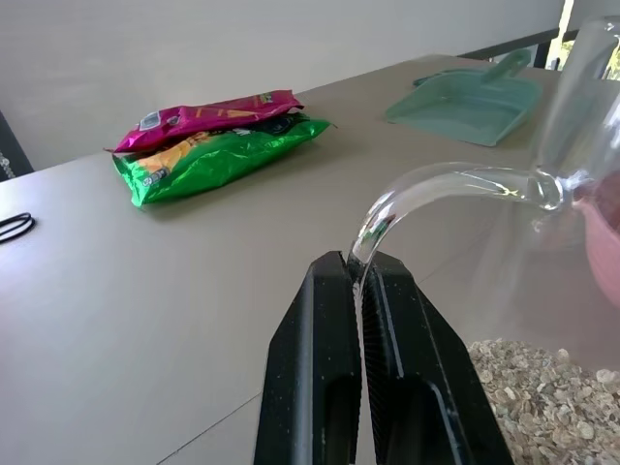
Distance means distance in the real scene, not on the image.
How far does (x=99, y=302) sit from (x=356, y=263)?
208 mm

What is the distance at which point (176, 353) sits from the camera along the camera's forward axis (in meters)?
0.194

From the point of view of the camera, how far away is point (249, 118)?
0.389 metres

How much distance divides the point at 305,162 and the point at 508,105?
0.250 meters

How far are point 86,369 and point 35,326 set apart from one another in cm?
5.8

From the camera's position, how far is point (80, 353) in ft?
0.657

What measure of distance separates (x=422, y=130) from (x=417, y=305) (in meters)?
0.386

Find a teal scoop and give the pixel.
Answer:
(475, 96)

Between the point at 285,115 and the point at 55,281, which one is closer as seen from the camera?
the point at 55,281

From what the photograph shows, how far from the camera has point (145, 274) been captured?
25.3 centimetres

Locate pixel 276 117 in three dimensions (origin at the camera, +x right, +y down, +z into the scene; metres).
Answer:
(-0.036, -0.122, 0.399)

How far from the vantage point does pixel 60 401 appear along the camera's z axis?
0.580 feet

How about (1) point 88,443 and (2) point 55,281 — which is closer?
(1) point 88,443

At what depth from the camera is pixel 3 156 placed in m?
0.500

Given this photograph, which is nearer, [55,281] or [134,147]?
[55,281]

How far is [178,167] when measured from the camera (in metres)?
0.333

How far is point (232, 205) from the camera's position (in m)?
0.321

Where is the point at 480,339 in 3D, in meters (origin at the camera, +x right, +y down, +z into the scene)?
(0.076, 0.047, 0.170)
